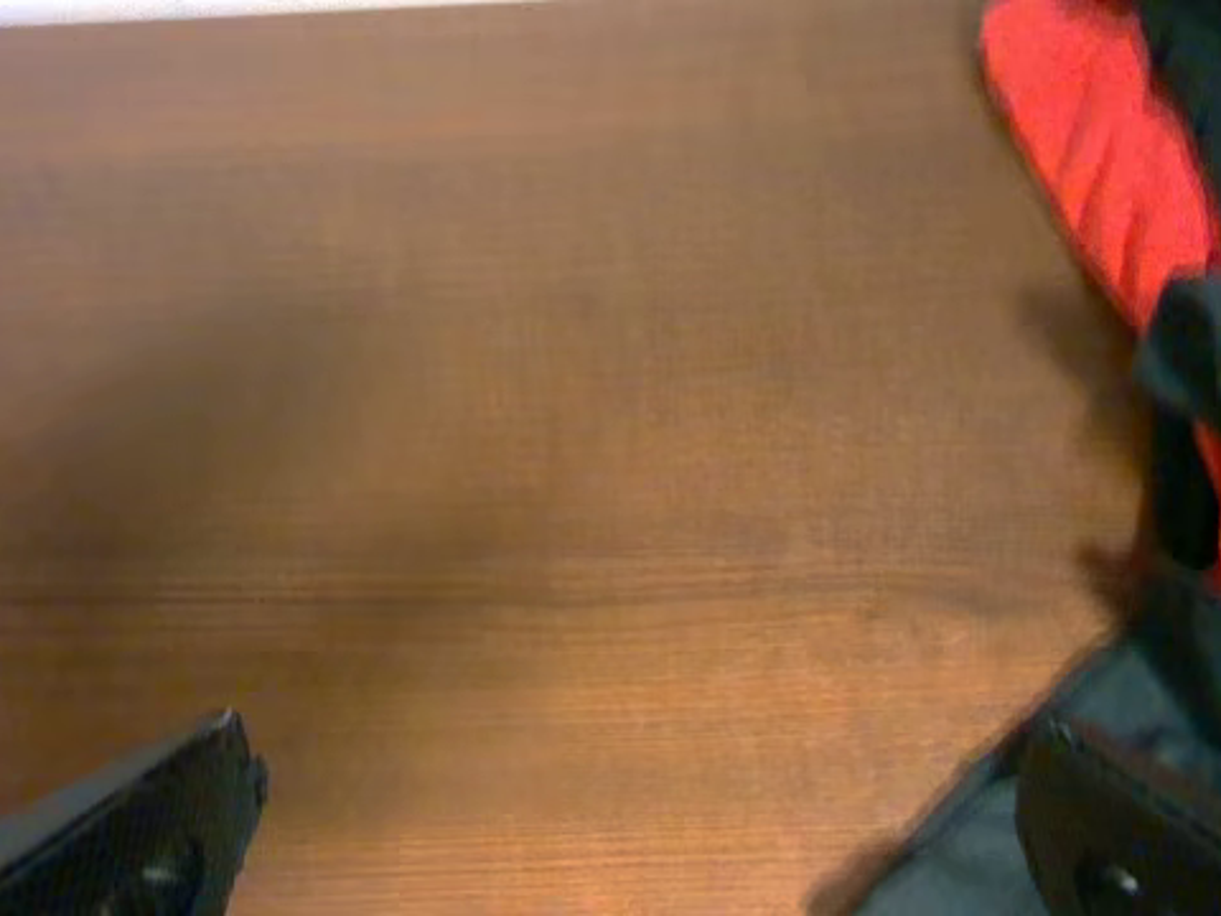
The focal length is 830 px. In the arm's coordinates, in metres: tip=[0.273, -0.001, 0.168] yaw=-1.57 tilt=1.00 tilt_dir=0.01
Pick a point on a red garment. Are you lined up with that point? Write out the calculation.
Red garment: at (1105, 138)
Where the gripper would land, going straight down: (644, 894)
Gap right in the image ≈ 0.217 m
Gap up in the image ≈ 0.318 m
Image right, in the arm's axes = (cos(yaw), sin(yaw)) = (cos(-1.57), sin(-1.57)) = (0.001, -1.000)
Image up, in the arm's axes = (-sin(yaw), cos(yaw)) = (1.000, 0.001)
Move = gap right × image right + gap up × image up = 0.217 × (0.001, -1.000) + 0.318 × (1.000, 0.001) = (0.318, -0.217) m
New position = tip + move = (0.273, -0.001) + (0.318, -0.217) = (0.591, -0.218) m
Distance to move = √(0.318² + (-0.217)²) = 0.385 m
Lined up (within 0.02 m)? 0.385 ≥ 0.02, so no
